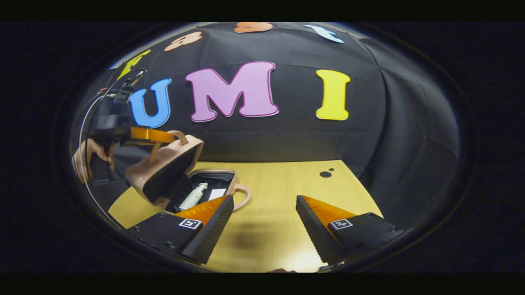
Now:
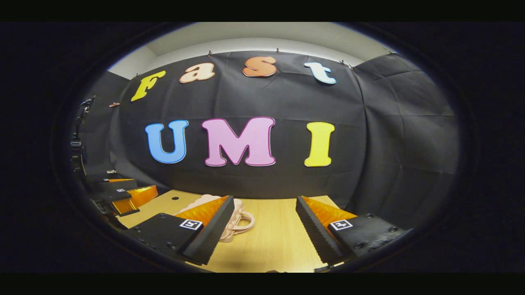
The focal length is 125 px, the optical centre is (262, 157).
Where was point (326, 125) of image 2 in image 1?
[340, 75]
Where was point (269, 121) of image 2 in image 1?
[267, 65]
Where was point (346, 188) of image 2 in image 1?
[363, 153]
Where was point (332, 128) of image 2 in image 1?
[347, 78]
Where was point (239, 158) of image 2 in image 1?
[232, 109]
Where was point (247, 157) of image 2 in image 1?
[241, 107]
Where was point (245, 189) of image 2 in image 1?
[242, 149]
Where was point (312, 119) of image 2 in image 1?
[322, 67]
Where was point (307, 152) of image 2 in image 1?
[318, 101]
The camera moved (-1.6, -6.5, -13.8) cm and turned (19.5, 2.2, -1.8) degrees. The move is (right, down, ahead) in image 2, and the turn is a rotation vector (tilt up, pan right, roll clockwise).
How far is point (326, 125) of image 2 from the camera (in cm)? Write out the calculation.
Same point in image 1: (340, 75)
Lens distortion: too large to triangulate
Depth ≈ 59.7 cm
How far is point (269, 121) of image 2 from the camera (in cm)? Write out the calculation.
Same point in image 1: (267, 65)
Lens distortion: too large to triangulate
Depth ≈ 58.0 cm
